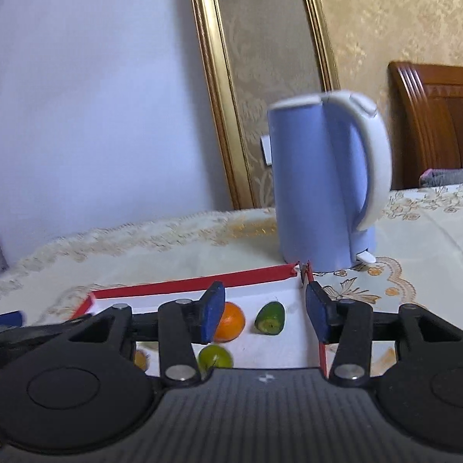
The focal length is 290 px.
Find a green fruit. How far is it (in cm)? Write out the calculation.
Pixel: (269, 318)
Edges: (255, 318), (285, 318)
Size in pixels = 285 − 255 = 30 px
Physical size ≈ 3.1 cm
Depth = focal length × physical size ÷ size in pixels = 290 × 3.1 ÷ 30 = 30.0 cm
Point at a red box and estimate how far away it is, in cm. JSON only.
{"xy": [191, 282], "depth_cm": 36.3}
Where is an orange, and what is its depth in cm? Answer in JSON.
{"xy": [230, 322], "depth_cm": 28.5}
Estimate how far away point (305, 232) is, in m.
0.380
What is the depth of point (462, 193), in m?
0.541
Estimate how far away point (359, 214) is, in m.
0.344
